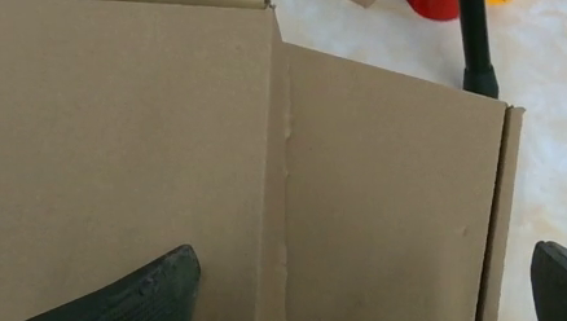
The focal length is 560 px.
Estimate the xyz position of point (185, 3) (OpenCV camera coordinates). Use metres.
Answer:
(-0.031, -0.051, 0.191)

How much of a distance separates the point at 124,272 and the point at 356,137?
0.09 meters

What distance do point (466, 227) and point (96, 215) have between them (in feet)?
0.37

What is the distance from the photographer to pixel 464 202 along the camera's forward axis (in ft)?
0.59

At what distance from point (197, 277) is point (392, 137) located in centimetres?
8.5

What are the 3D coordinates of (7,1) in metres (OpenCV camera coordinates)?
(-0.088, -0.051, 0.196)

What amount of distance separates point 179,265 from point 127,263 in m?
0.03

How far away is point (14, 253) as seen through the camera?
15.7 centimetres

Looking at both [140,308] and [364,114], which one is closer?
[140,308]

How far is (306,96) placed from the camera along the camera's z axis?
0.20 metres

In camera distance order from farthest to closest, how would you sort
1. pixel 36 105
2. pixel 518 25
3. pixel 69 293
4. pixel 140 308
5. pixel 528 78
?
1. pixel 518 25
2. pixel 528 78
3. pixel 36 105
4. pixel 69 293
5. pixel 140 308

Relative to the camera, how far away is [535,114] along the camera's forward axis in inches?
11.57

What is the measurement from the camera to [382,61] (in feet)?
1.02

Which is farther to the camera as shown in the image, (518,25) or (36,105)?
(518,25)

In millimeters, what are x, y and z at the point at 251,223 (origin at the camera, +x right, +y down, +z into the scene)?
(-8, 17, 155)

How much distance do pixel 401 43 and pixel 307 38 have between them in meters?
0.05

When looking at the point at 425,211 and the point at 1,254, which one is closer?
the point at 1,254

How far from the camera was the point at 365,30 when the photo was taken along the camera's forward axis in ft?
1.06

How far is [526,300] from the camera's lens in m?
0.24

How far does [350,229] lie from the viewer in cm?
17.9

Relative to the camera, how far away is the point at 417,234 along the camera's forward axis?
177 millimetres

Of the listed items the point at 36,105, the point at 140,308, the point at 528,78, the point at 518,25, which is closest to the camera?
the point at 140,308
